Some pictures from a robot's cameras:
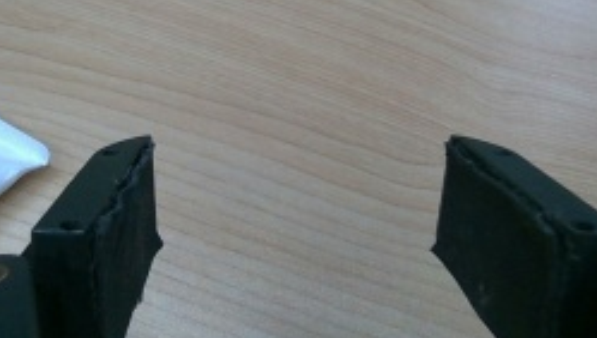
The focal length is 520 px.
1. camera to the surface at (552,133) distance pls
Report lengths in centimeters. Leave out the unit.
20.4
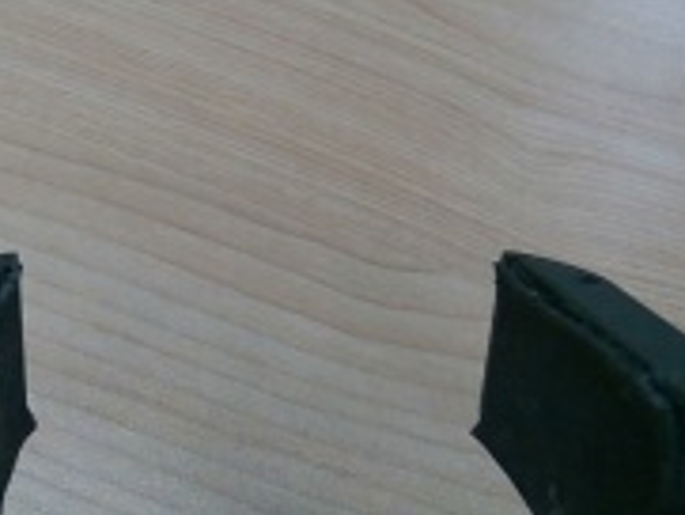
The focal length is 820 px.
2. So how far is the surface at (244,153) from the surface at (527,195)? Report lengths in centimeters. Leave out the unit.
6.6
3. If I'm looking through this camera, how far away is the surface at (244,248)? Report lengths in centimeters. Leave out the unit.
17.0
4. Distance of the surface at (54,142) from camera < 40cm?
Yes
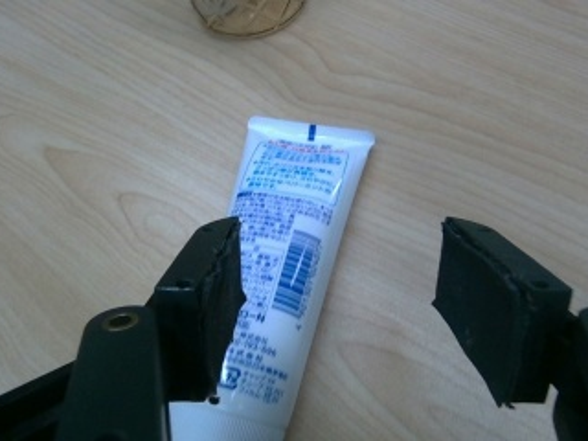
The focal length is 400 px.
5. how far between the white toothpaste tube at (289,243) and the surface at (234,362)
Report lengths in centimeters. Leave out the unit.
4.5
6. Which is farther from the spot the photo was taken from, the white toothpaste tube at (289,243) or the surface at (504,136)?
surface at (504,136)
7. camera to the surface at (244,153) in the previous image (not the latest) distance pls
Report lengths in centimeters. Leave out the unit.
18.6
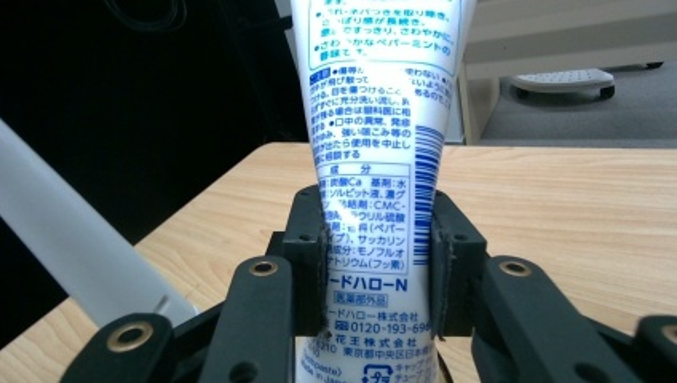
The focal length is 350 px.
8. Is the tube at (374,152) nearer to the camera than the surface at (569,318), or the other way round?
surface at (569,318)
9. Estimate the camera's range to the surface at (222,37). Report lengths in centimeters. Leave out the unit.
121.3
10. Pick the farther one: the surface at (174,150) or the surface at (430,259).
surface at (174,150)
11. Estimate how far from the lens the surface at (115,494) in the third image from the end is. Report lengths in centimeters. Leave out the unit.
13.2
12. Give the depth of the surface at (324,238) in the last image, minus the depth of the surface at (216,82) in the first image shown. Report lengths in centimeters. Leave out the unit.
-11.2
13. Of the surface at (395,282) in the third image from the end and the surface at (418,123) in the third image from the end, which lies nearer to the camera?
surface at (395,282) in the third image from the end
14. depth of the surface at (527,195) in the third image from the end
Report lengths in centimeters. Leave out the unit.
19.9
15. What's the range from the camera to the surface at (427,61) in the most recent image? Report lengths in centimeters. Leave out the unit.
8.0
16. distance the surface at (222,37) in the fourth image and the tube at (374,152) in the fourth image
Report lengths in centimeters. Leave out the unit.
131.8
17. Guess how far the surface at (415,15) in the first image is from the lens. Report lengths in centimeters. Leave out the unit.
23.4
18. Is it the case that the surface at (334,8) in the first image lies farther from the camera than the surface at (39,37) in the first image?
Yes
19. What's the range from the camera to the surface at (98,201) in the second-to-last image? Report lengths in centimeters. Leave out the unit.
19.8
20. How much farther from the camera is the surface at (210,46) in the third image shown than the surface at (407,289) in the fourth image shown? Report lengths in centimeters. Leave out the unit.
15.3
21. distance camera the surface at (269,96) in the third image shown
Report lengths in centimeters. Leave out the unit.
21.2
